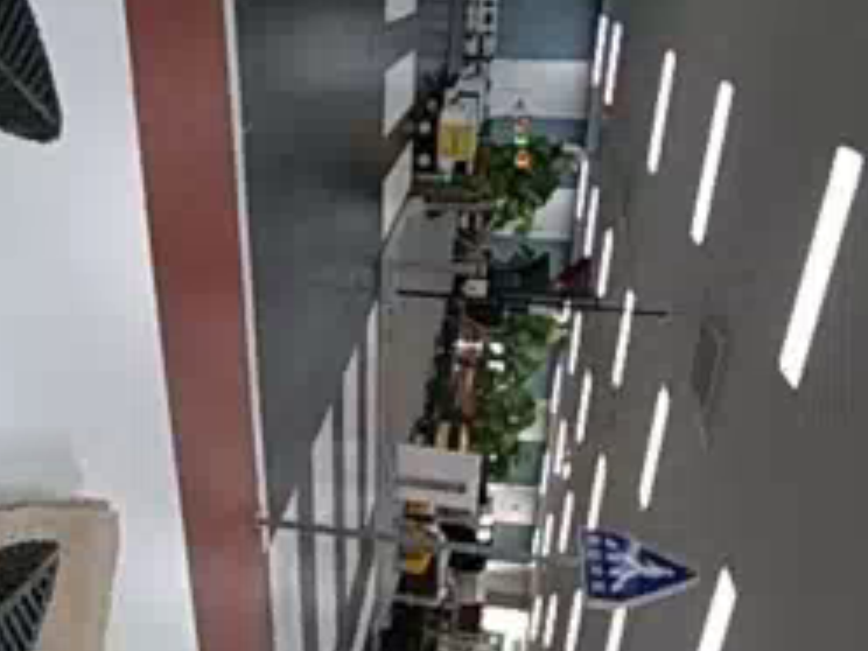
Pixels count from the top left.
Measured along its longest side, the blue-and-white triangular sign is about 0.44 meters.
